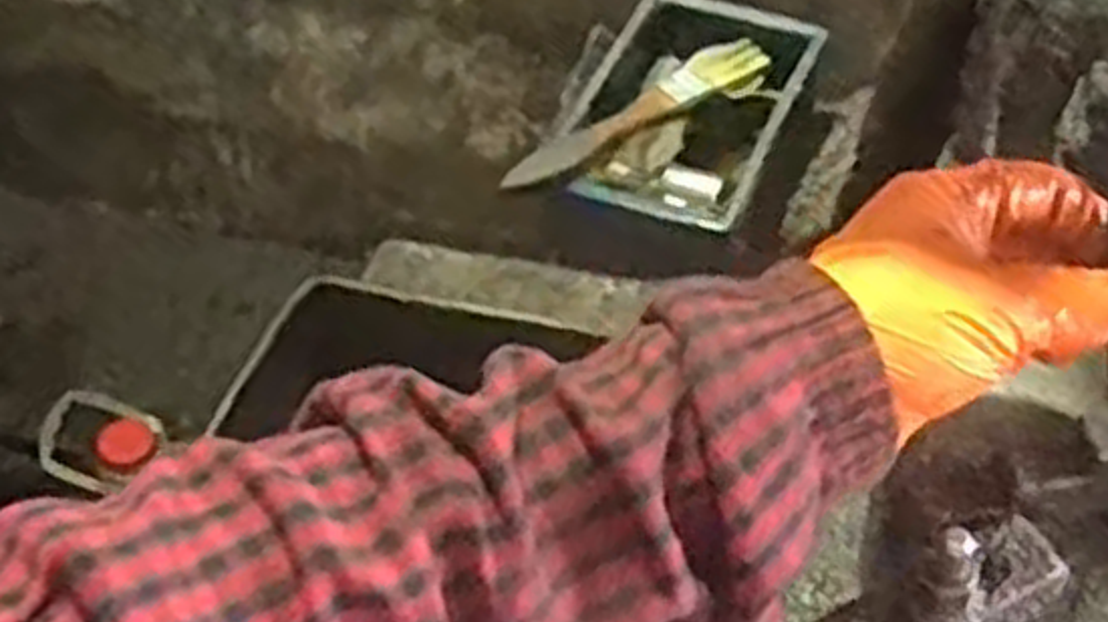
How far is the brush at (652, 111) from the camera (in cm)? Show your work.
Edges: (502, 177), (768, 56)
True span across the line of sight ~ 13.5 cm
Span in the image = sqrt((768 - 502)**2 + (177 - 56)**2) = 292 px
Focal length ~ 1460 px
Depth = focal length * true span / span in the image = 1460 * 13.5 / 292 = 67.5 cm
